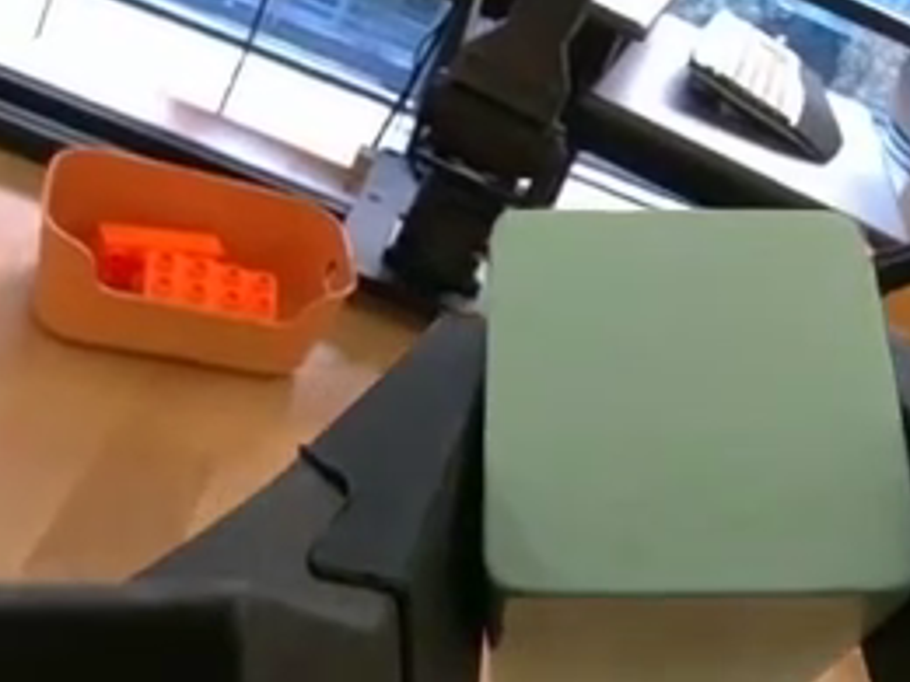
With the mint-green block at (698, 463) as the goal, is the required motion of the orange tub at (278, 232) to the left or to the right in the image?
Right.
From where the camera sits, is the orange tub at (278, 232) closer or farther than the mint-green block at (698, 463)?
Farther.
